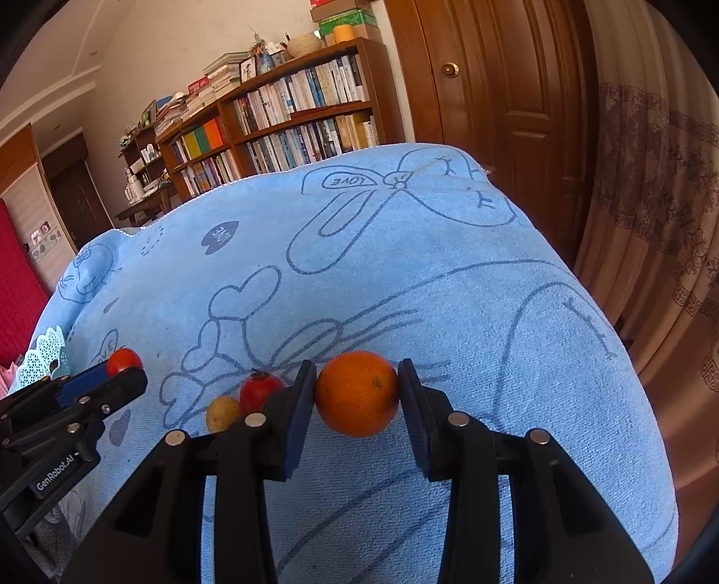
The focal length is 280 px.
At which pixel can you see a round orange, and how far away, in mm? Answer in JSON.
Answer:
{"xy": [357, 394], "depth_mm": 104}

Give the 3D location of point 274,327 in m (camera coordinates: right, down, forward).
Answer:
(-0.062, 0.024, 0.200)

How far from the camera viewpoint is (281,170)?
1.276 metres

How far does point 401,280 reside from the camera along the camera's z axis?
0.207m

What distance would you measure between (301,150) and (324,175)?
93.8cm

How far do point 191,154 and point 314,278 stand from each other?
190.3 centimetres

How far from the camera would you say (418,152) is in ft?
1.207

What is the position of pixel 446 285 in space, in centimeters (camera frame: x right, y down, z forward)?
(6.4, -0.8, 19.3)

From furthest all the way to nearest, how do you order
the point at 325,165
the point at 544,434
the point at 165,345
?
the point at 325,165
the point at 165,345
the point at 544,434

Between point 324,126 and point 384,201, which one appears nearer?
point 384,201

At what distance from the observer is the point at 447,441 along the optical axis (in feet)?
0.225

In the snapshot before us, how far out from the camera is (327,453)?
0.416 ft

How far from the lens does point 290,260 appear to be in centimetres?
25.2

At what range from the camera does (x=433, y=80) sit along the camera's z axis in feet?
2.785

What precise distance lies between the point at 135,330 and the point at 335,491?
280 millimetres

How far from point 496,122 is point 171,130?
1.831 meters

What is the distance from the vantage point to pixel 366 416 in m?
0.104

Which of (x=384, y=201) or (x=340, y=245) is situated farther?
(x=384, y=201)
